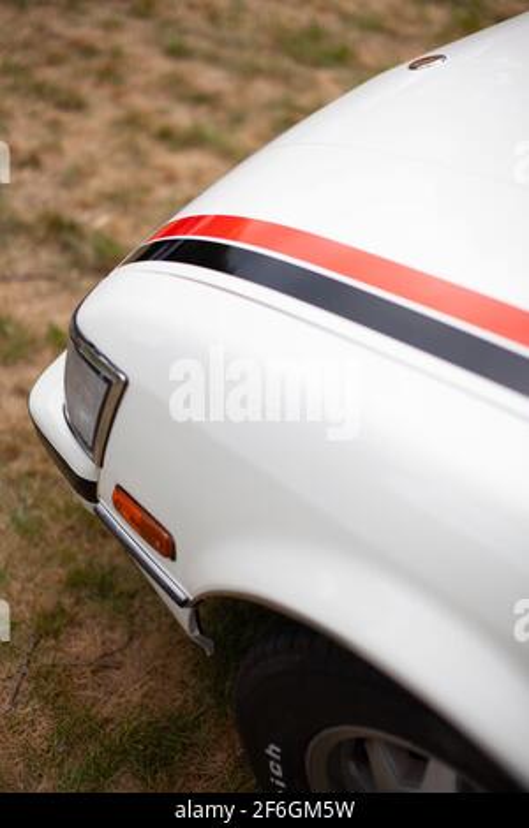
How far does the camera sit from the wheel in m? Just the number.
1.52
